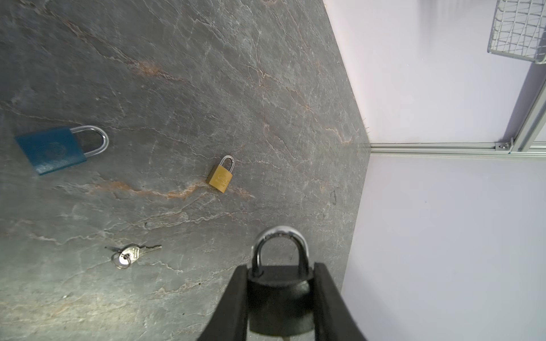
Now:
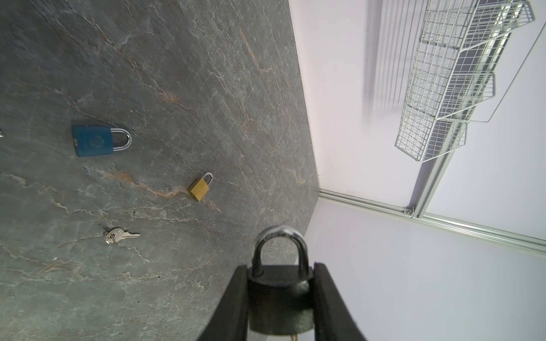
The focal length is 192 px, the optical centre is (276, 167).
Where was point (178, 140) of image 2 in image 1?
[175, 124]
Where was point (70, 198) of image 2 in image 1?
[55, 226]
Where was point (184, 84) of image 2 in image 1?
[161, 45]
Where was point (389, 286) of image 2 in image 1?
[484, 243]
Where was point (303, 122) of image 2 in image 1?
[336, 65]
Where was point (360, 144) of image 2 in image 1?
[421, 72]
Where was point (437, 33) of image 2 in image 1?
out of view
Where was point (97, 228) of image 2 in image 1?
[105, 252]
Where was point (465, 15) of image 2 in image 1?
out of view
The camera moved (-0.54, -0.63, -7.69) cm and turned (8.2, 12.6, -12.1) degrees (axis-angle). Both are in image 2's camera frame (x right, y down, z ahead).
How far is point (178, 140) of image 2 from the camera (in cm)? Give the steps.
In image 1: (175, 124)
Lens distortion: small
Corrected for the turn = (175, 124) rotated by (-8.2, -12.6, 12.1) degrees = (128, 121)
Disparity in x = 128 - 178 = -50 px
Pixels from centre = 128 - 276 = -148 px
Depth = (focal length * move right - pixels from centre * move ahead) / disparity = (192 * (-0.54) - (-148) * (-7.69)) / (-50) = (-103.68 - 1138.12) / (-50) = -1241.8 / (-50) = 24.8 cm
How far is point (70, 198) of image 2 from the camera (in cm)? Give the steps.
In image 1: (55, 226)
Lens distortion: small
Corrected for the turn = (55, 226) rotated by (-8.2, -12.6, 12.1) degrees = (-113, 211)
Disparity in x = -113 - 70 = -183 px
Pixels from centre = -113 - 276 = -389 px
Depth = (focal length * move right - pixels from centre * move ahead) / disparity = (192 * (-0.54) - (-389) * (-7.69)) / (-183) = (-103.68 - 2991.41) / (-183) = -3095.09 / (-183) = 16.9 cm
